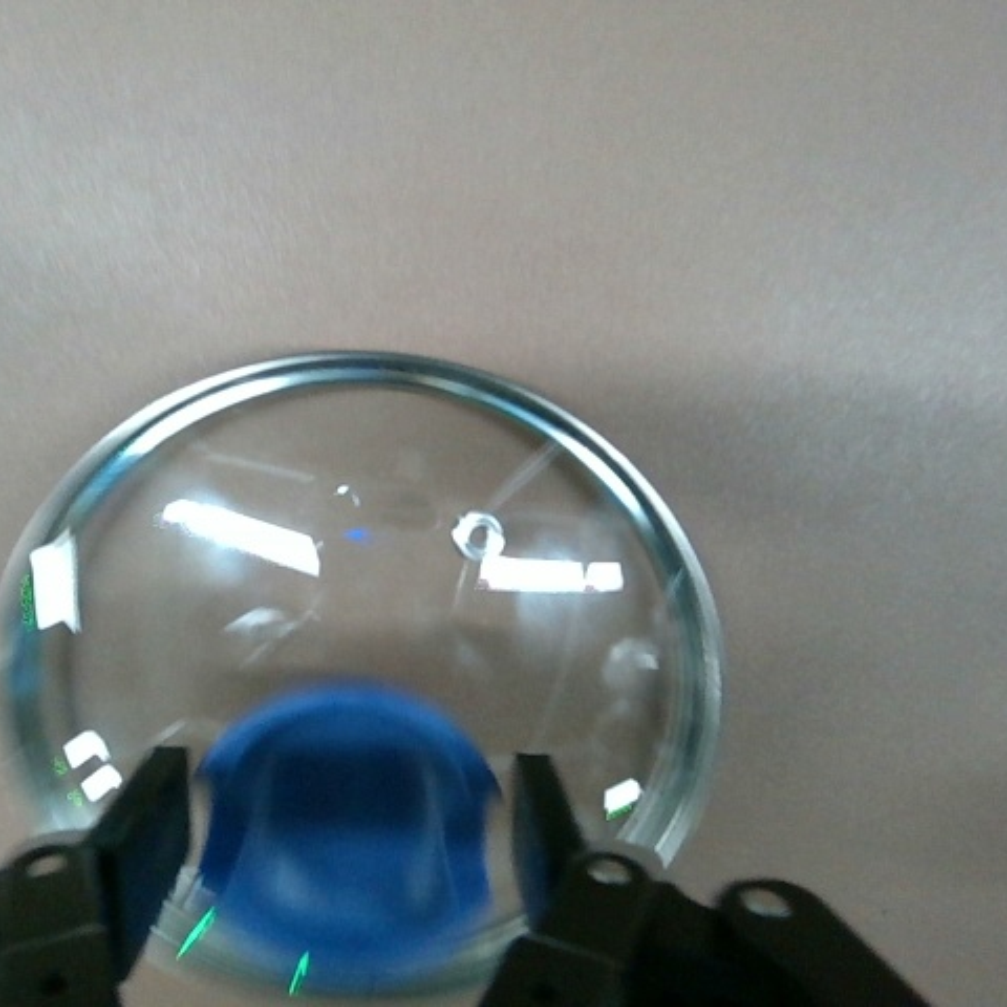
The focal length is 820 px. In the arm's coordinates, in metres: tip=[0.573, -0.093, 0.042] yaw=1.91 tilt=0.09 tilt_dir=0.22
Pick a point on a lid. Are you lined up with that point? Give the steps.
Lid: at (353, 670)
Where the gripper would land: (349, 819)
Error right in the picture ~ -0.003 m
Error up in the picture ~ 0.014 m
Picture right, in the arm's axes = (cos(yaw), sin(yaw)) = (cos(1.91), sin(1.91)) = (-0.333, 0.943)
Picture up, in the arm's axes = (-sin(yaw), cos(yaw)) = (-0.943, -0.333)
Move = error right * picture right + error up * picture up = -0.003 * (-0.333, 0.943) + 0.014 * (-0.943, -0.333) = (-0.012, -0.007) m
New position = tip + move = (0.573, -0.093) + (-0.012, -0.007) = (0.561, -0.100) m
Length of the move = sqrt((-0.012)**2 + (-0.007)**2) = 0.014 m
Lined up (within 0.02 m)? 0.014 < 0.02, so yes
